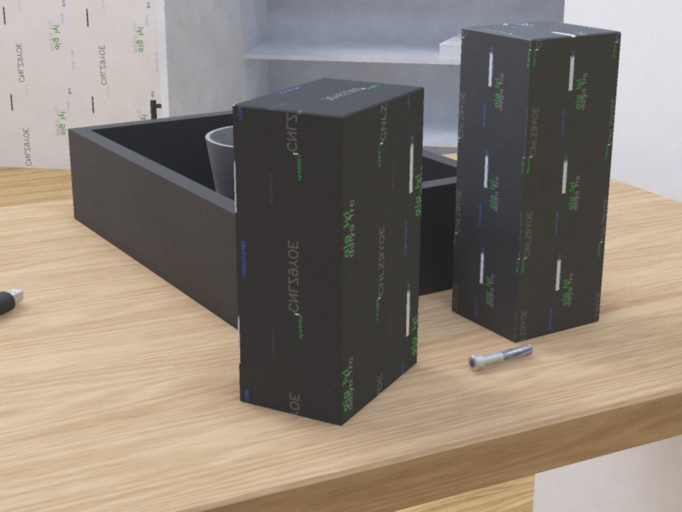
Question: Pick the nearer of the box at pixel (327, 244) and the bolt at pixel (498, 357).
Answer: The box

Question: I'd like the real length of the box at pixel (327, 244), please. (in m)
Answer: 0.18 m

